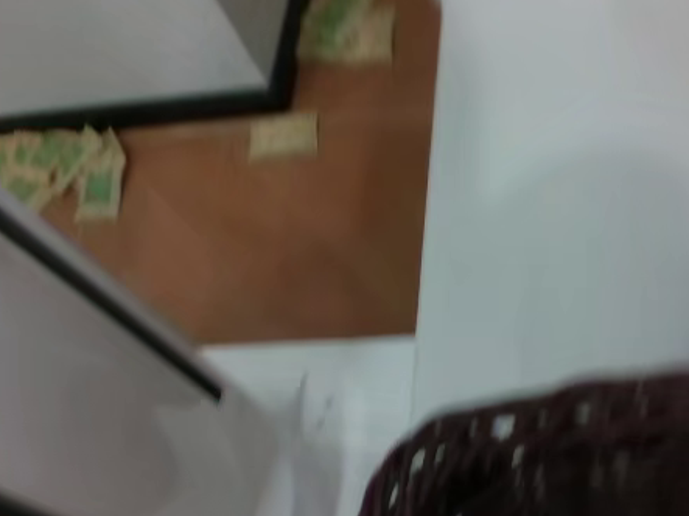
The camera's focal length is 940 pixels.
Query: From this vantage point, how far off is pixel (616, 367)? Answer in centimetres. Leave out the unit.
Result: 32.1
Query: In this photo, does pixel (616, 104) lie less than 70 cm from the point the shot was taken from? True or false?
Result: True.
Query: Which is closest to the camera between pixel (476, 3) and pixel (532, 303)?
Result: pixel (532, 303)
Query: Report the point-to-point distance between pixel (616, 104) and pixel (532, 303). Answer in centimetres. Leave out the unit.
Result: 9.2
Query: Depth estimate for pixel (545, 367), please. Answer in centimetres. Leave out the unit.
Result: 33.0
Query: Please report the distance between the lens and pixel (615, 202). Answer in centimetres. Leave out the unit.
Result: 35.1
